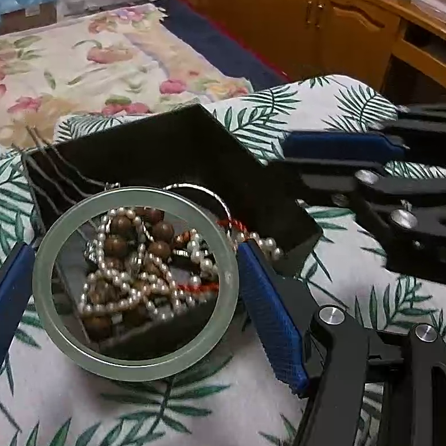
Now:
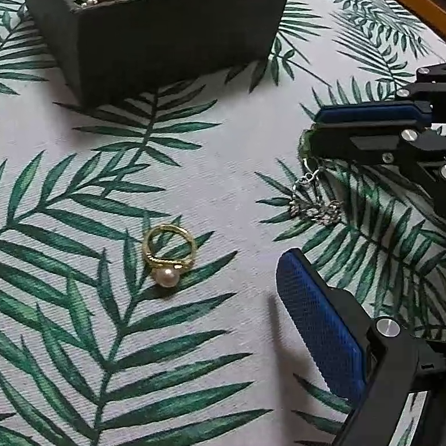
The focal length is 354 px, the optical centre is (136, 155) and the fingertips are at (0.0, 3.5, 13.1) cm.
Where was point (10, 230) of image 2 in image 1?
out of view
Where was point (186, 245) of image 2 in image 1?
out of view
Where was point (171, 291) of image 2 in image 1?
out of view
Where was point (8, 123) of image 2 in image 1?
[36, 382]
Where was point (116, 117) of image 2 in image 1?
[136, 384]
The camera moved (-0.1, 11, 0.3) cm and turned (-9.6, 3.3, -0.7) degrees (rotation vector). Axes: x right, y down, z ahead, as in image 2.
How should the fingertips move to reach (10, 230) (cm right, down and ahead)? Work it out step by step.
In image 1: out of view, so can't triangulate
Depth: about 13.2 cm
Right of the camera: about -5.0 cm
Down from the camera: about 3.0 cm
Offset = (right, down, depth) - fingertips = (-5.0, 3.0, 13.2) - (0.0, 3.5, 13.1) = (-5.0, -0.5, 0.1) cm
Between the fingers? no
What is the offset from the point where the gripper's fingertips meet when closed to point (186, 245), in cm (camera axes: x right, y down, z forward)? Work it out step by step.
In image 1: out of view, so can't triangulate
Depth: about 13.1 cm
Right of the camera = (x - centre x) * depth / focal length = (186 - 136) * 13.1 / 354 = 1.9 cm
Down from the camera = (y - centre y) * depth / focal length = (245 - 155) * 13.1 / 354 = 3.3 cm
Offset = (right, down, depth) - fingertips = (1.9, 3.3, 13.1) - (0.0, 3.5, 13.1) = (1.9, -0.2, 0.0) cm
Between the fingers? yes
